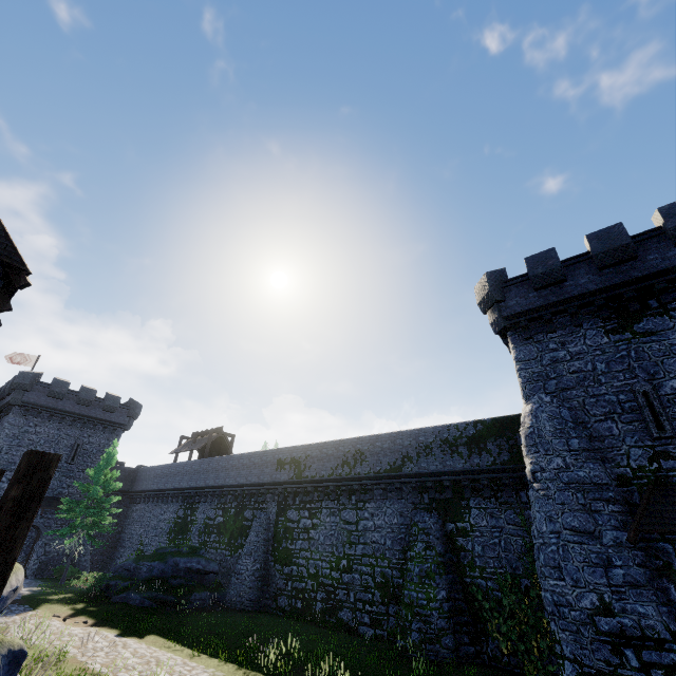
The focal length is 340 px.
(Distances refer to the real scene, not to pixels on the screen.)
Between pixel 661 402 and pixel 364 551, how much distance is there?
53.3 ft

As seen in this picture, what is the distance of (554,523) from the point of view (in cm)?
1202

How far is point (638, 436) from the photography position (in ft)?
40.0

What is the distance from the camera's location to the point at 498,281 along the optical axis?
17594mm

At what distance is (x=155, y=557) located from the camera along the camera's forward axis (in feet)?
79.4

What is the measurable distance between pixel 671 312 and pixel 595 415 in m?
4.96

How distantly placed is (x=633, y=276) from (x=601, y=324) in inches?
89.3

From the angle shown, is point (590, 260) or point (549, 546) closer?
point (549, 546)

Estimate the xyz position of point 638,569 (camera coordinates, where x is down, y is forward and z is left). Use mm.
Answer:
(7277, 10609, -9432)

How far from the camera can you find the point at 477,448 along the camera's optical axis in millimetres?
17859

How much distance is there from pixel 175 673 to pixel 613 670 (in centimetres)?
1361

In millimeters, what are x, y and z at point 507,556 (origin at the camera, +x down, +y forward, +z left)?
(10063, 15594, -7821)

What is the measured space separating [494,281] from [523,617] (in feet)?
49.6

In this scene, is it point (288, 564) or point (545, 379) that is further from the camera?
point (288, 564)

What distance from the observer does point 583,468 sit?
12406 millimetres

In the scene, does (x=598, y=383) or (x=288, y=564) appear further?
(x=288, y=564)

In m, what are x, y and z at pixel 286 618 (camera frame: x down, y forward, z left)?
(16.85, 20.31, 3.08)

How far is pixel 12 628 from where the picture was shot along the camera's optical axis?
15.5 m

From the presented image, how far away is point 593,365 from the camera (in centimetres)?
1397

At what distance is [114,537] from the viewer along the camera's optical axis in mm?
37625

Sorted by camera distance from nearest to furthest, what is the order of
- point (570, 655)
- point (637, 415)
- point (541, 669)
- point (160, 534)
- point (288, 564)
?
point (570, 655), point (637, 415), point (541, 669), point (288, 564), point (160, 534)

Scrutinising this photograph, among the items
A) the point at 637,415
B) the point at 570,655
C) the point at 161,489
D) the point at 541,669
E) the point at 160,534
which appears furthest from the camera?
the point at 161,489

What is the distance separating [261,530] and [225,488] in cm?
644
